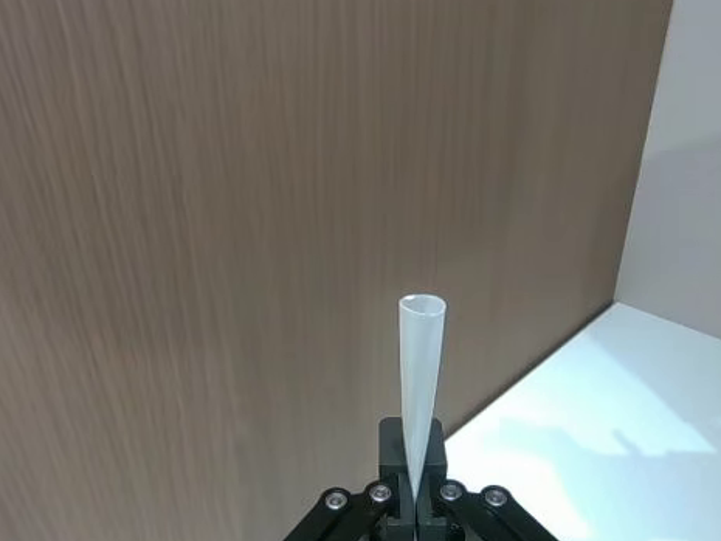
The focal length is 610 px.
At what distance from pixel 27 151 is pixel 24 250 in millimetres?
39

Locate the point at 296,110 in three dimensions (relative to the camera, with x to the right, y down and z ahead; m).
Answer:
(-0.033, -0.082, 0.324)

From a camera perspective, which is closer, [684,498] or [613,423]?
[684,498]

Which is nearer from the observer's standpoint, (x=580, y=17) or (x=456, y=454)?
(x=580, y=17)

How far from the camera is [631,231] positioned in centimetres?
74.3

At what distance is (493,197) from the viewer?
49.2 centimetres

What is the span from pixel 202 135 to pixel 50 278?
3.59 inches

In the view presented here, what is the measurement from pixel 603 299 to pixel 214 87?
625 mm

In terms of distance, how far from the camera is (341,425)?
1.426 ft

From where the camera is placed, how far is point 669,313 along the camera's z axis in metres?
0.741

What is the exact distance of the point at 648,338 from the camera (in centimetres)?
71.2

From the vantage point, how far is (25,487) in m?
0.273

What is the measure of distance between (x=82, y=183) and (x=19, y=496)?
0.143 meters

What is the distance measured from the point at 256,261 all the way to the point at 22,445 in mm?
139

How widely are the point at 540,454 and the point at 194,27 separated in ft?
1.480

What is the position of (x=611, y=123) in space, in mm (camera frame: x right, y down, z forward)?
(255, -149, 616)

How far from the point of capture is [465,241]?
0.482 metres

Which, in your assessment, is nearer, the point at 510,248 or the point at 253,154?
the point at 253,154

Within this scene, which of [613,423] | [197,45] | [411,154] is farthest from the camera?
[613,423]

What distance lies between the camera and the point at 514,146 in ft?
1.605

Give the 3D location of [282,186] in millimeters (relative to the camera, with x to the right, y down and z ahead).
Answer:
(-41, -44, 333)

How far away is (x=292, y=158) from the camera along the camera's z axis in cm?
33.1

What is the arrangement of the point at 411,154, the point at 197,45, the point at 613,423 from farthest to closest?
the point at 613,423
the point at 411,154
the point at 197,45
